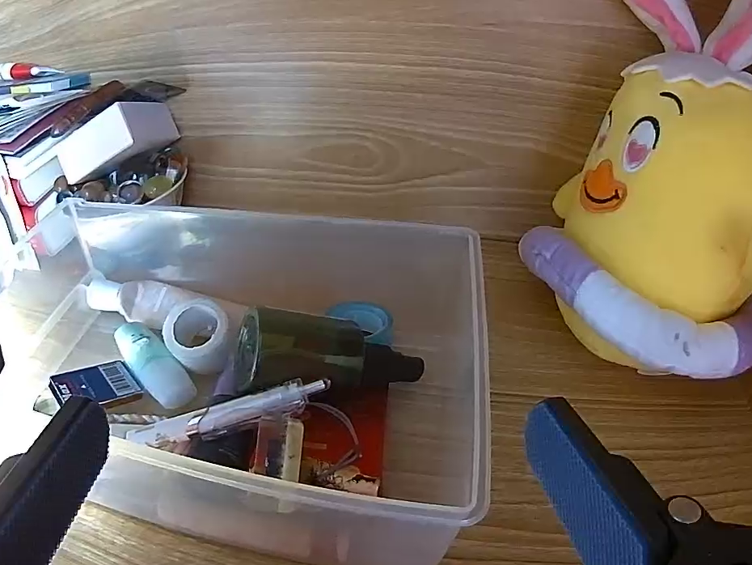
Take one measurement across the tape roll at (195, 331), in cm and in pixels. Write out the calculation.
Real size ≈ 4.0 cm
Edges: (186, 368), (209, 300)
Apparent size = √((209 − 186)² + (368 − 300)²) = 72 px
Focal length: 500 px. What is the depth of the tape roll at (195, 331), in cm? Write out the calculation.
Depth = focal length × real size ÷ apparent size = 500 × 4.0 ÷ 72 = 27.8 cm
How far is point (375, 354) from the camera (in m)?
0.239
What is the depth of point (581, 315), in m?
0.208
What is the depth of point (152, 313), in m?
0.304
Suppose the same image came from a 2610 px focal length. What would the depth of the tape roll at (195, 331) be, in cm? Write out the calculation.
Depth = focal length × real size ÷ apparent size = 2610 × 4.0 ÷ 72 = 145.0 cm
